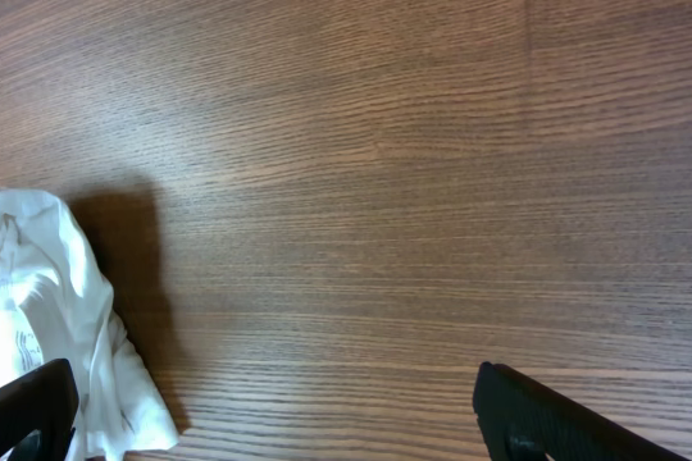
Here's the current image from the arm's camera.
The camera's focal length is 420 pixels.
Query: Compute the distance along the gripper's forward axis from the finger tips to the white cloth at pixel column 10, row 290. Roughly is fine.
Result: 0.14 m
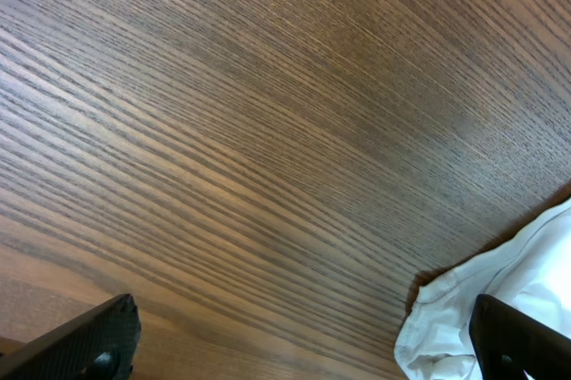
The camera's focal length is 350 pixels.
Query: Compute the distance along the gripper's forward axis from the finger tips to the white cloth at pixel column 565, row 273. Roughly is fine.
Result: 0.11 m
